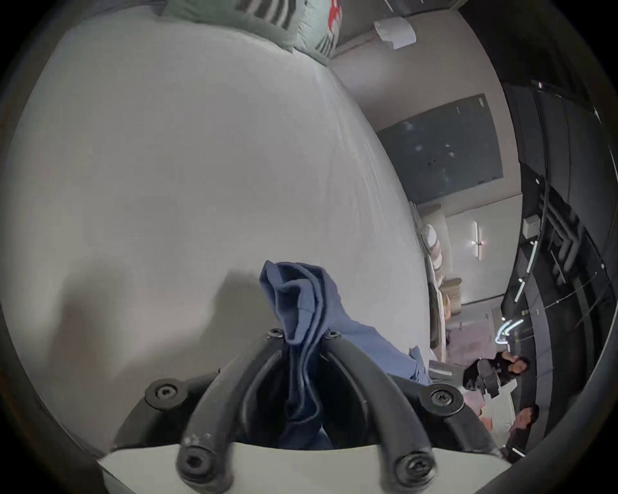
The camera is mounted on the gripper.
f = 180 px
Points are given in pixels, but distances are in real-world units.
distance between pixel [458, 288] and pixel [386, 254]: 5014 millimeters
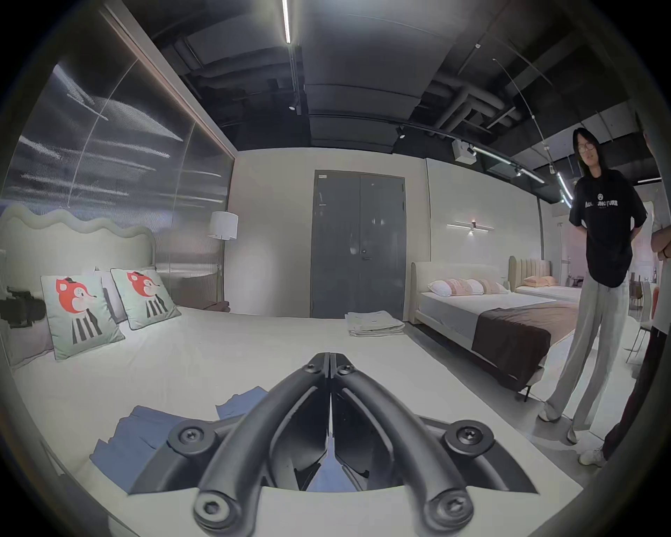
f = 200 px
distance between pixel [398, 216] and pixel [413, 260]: 742 millimeters
